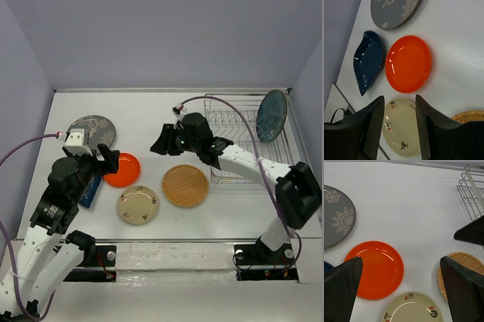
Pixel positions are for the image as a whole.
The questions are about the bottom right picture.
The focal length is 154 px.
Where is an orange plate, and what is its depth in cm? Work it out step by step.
Position in the image: (377, 269)
Edges: (366, 241), (386, 296)
Size in the image = sqrt((386 - 366)**2 + (296 - 241)**2) = 59 px
True size ~ 14.9 cm
Distance = focal length * true size / size in the image = 154 * 14.9 / 59 = 38.9 cm
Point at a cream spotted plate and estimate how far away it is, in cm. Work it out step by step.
Position in the image: (412, 314)
Edges: (384, 312), (441, 312)
Size in the image = 441 - 384 = 57 px
True size ~ 14.4 cm
Distance = focal length * true size / size in the image = 154 * 14.4 / 57 = 38.9 cm
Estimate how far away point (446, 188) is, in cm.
62.4
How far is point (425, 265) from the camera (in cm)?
44.2
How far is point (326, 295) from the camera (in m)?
0.086
